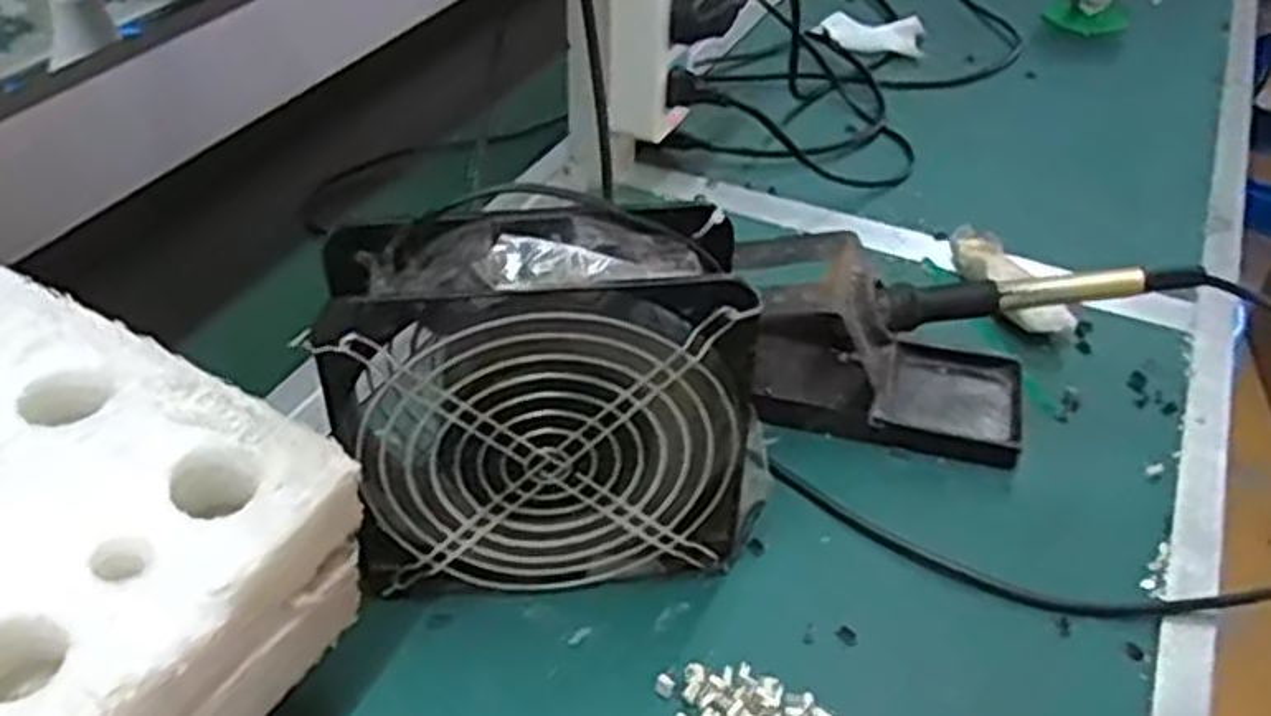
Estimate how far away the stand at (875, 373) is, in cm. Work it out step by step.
Endpoints: (736, 247), (1015, 465)
Physical size ≈ 16.8 cm
Apparent size = √((1015 − 736)² + (465 − 247)²) = 354 px
Focal length ≈ 1060 px
Depth = focal length × physical size / apparent size = 1060 × 16.8 / 354 = 50.3 cm
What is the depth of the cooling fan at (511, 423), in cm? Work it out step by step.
Endpoints: (311, 351), (754, 351)
Physical size ≈ 16.8 cm
Apparent size = 754 − 311 = 443 px
Depth = focal length × physical size / apparent size = 1060 × 16.8 / 443 = 40.2 cm
